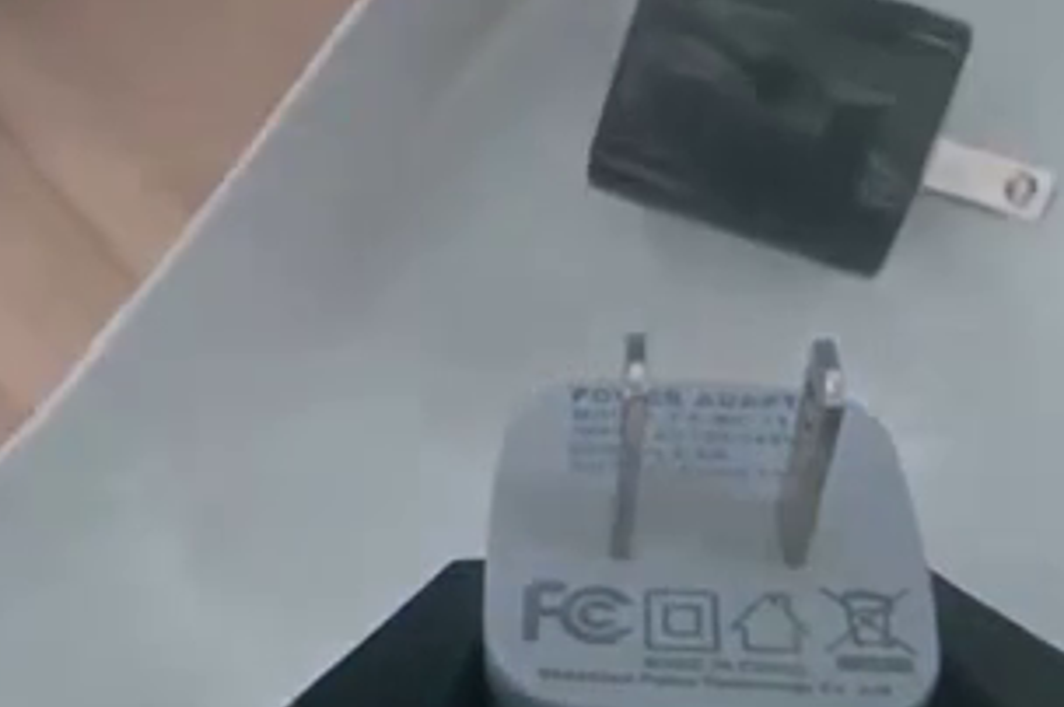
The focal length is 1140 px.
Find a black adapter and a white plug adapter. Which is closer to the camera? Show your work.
Black adapter: pixel (785, 110), depth ≈ 14.4 cm
White plug adapter: pixel (694, 624), depth ≈ 7.6 cm
Depths: 7.6 < 14.4
Answer: white plug adapter
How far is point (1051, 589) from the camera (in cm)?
17.8
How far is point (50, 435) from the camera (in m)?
0.154
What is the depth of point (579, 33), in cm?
17.0
